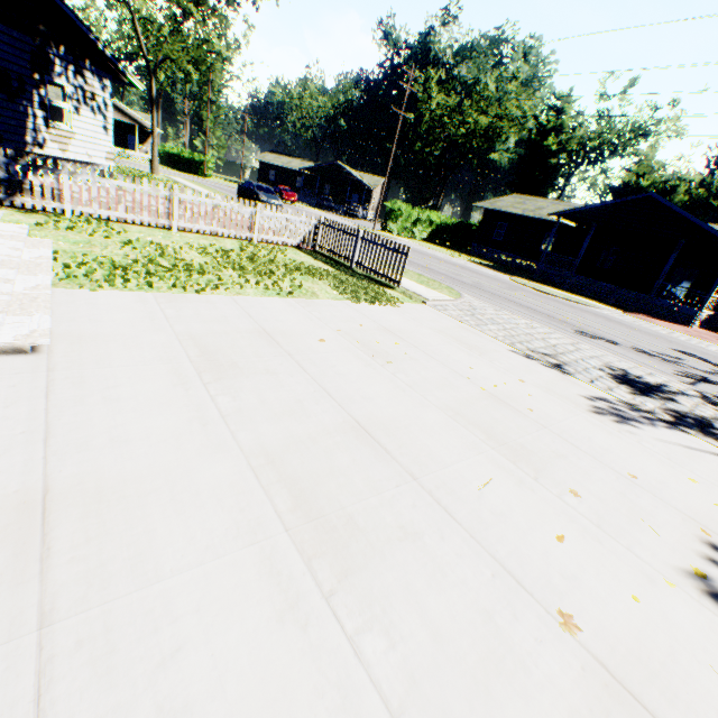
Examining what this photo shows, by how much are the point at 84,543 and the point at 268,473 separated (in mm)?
1176

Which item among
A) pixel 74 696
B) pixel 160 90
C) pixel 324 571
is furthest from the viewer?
pixel 160 90

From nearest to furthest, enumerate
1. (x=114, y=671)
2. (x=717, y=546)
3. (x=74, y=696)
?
(x=74, y=696), (x=114, y=671), (x=717, y=546)

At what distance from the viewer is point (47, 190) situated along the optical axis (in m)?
8.93

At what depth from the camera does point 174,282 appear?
21.1ft

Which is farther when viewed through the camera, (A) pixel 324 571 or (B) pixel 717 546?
(B) pixel 717 546

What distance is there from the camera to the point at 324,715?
1.61 m

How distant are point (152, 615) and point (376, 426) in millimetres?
2427

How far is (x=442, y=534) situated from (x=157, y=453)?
7.43 feet

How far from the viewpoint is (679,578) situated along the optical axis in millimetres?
2869

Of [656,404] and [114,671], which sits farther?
[656,404]

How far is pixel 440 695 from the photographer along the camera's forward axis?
5.85 ft

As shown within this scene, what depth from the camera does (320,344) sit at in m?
5.50

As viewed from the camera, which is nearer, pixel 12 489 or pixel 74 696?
pixel 74 696

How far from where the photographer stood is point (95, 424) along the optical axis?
289 centimetres

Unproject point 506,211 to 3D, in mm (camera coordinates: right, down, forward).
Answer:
(13535, -13535, 32938)

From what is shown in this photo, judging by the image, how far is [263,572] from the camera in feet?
6.98

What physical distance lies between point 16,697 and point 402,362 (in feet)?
15.9

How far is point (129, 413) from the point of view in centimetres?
311

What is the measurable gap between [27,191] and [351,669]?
39.4 ft

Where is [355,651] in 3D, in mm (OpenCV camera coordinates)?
(-20, 1522, 1869)

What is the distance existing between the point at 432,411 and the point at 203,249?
7.83 meters

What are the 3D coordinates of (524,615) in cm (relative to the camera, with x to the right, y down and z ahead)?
(105, 162, 227)
